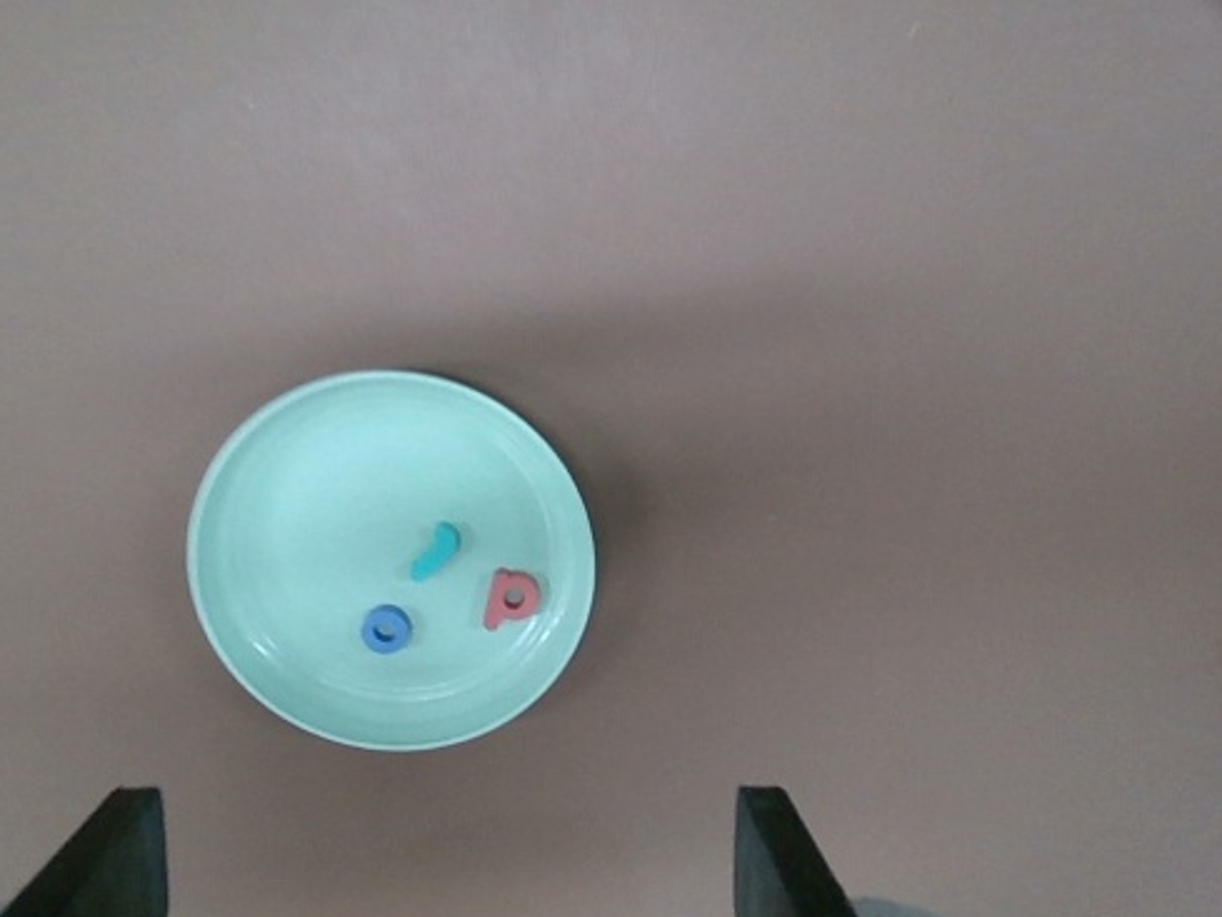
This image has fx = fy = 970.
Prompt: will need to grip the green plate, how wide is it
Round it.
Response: 20 cm

